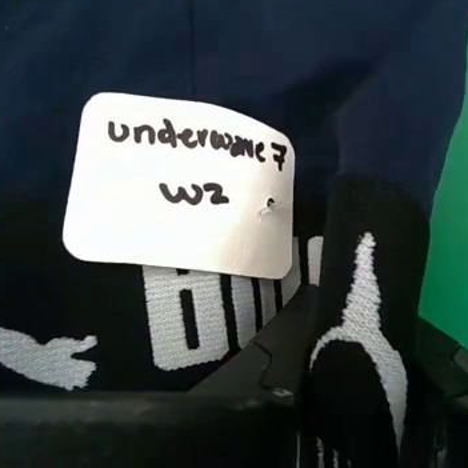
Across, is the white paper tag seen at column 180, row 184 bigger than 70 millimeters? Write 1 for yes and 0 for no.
0
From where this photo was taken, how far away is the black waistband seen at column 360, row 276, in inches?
2.7 inches
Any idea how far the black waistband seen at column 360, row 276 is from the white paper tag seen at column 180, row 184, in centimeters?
5.4 centimeters
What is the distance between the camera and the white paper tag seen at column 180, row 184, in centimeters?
10.3 centimeters
